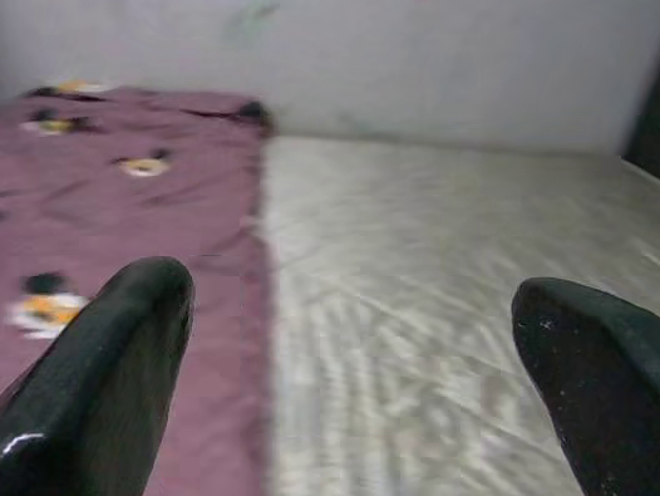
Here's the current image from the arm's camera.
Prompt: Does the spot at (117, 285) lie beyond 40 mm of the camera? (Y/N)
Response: Y.

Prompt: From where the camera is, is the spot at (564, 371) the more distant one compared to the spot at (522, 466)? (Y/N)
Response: N.

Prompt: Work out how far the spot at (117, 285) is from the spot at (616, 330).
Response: 78 mm.

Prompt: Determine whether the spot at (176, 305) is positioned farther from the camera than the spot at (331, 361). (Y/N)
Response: N.

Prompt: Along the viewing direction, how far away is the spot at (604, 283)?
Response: 896 mm.

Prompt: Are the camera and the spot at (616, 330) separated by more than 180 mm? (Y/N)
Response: N.

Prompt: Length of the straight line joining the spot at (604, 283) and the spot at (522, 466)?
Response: 484 mm.

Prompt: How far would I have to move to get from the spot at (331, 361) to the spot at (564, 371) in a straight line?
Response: 574 mm.

